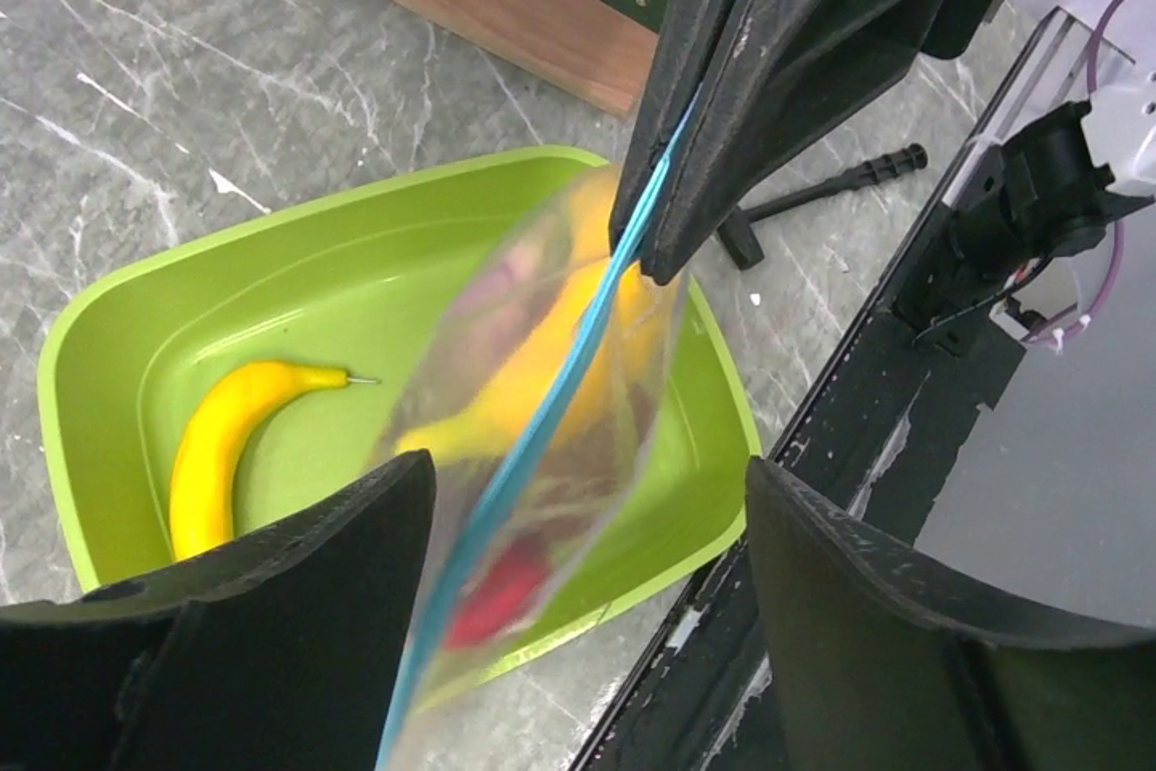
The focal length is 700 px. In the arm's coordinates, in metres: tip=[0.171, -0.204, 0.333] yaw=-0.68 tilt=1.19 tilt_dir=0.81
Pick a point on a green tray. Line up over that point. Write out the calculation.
Green tray: at (320, 285)
Where the gripper would land: (513, 555)
Offset right in the picture ~ -0.134 m
Offset up in the picture ~ 0.168 m
Picture right, in the arm's axes = (cos(yaw), sin(yaw)) = (cos(-0.68), sin(-0.68)) = (0.778, -0.629)
Picture up, in the arm's axes = (-sin(yaw), cos(yaw)) = (0.629, 0.778)
Move = offset right * picture right + offset up * picture up = -0.134 * (0.778, -0.629) + 0.168 * (0.629, 0.778) = (0.001, 0.215) m
Target = tip + move = (0.171, -0.204) + (0.001, 0.215) = (0.172, 0.011) m
Length of the move = sqrt(0.001**2 + 0.215**2) = 0.215 m
Lined up before the move (within 0.02 m)? 0.215 >= 0.02, so no
